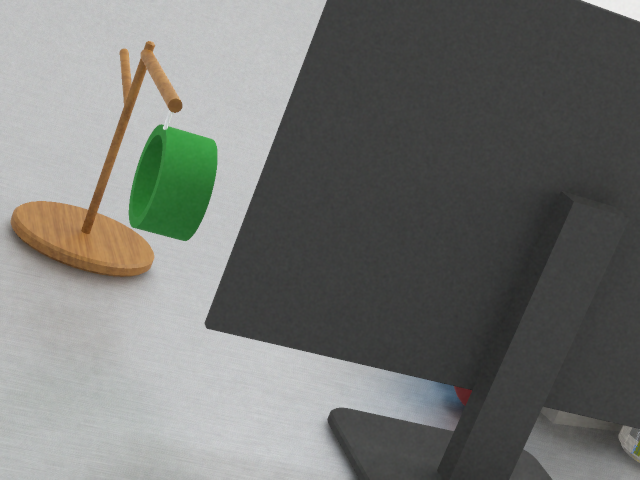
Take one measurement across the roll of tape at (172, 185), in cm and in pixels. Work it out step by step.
True size ≈ 9.3 cm
Opposite edges: (159, 234), (188, 132)
Apparent size = √((188 − 159)² + (234 − 132)²) = 106 px
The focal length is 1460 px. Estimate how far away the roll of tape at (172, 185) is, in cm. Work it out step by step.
Depth = focal length × true size / apparent size = 1460 × 9.3 / 106 = 128.1 cm
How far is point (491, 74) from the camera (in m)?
1.141
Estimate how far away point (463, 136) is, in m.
1.155
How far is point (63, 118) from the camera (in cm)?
190.4
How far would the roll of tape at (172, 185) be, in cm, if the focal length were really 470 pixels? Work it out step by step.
Depth = focal length × true size / apparent size = 470 × 9.3 / 106 = 41.2 cm
